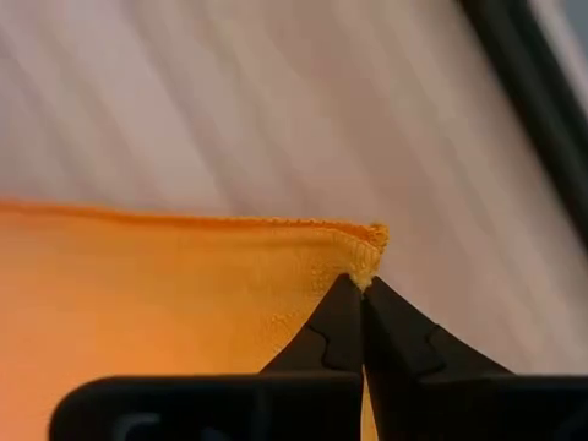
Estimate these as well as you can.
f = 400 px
**Camera distance of pixel <483, 385>, in cm? Leave out the unit.**
4.0

**Pixel <121, 135> to pixel <99, 289>, how far, in cm? Leave out the unit.**
6.9

**What distance separates pixel <99, 289> from the camera, in cm? Leave out the unit.**
17.7

**If I'm looking through this camera, how far away is pixel <132, 174>, in cm? Leave out the unit.**
18.5

**Report the depth value at pixel <433, 173>. Give it in cm. Leave out the unit.**
18.3

**From the viewpoint of this shot, is pixel <64, 288> under 8 centimeters away?**
no

